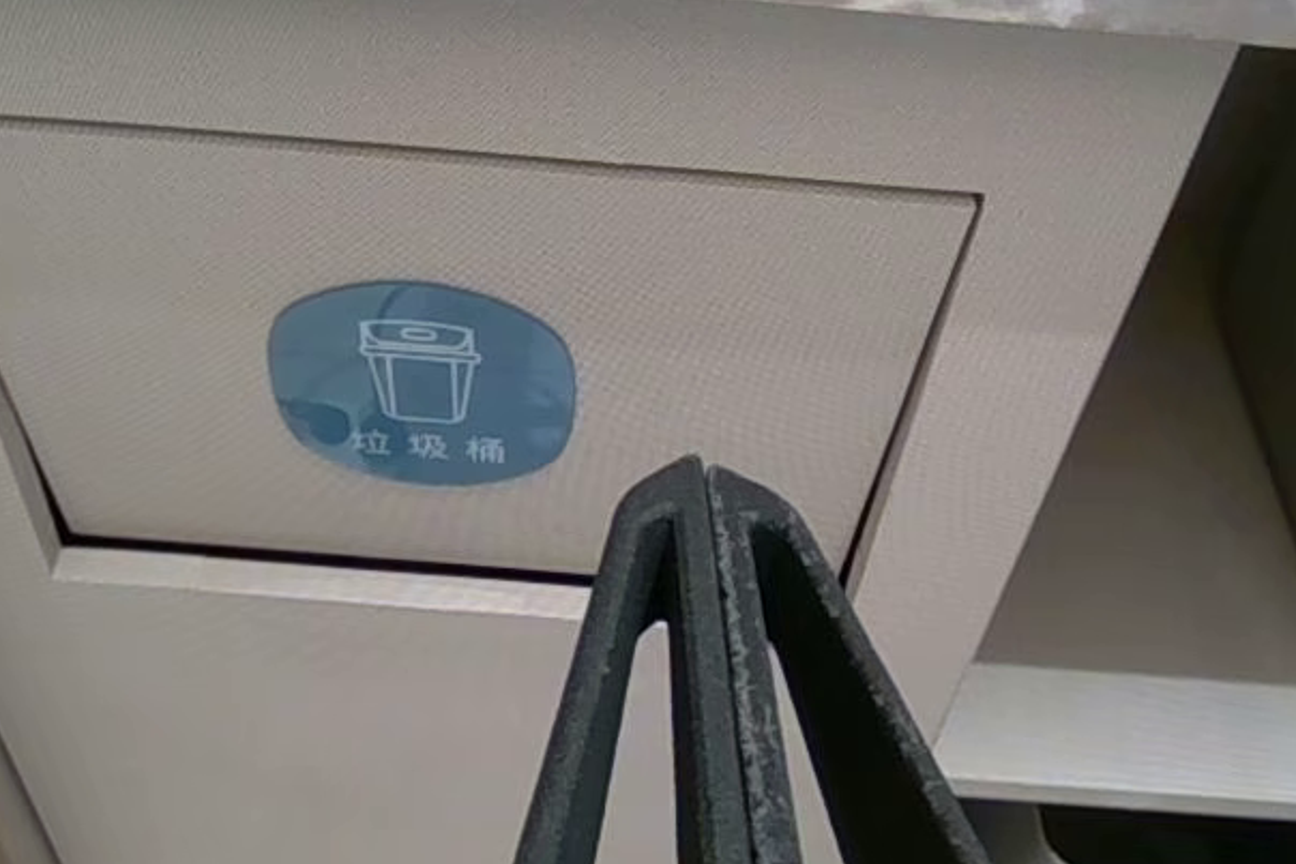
From this photo, how wide is the round blue sticker seen at (417, 369), in meters? Tell me briefly.
Answer:
Close to 0.098 metres.
Checking: how far is the round blue sticker seen at (417, 369) from my camera right now, in meters? Tell me briefly.
Answer:
Approximately 0.445 metres.
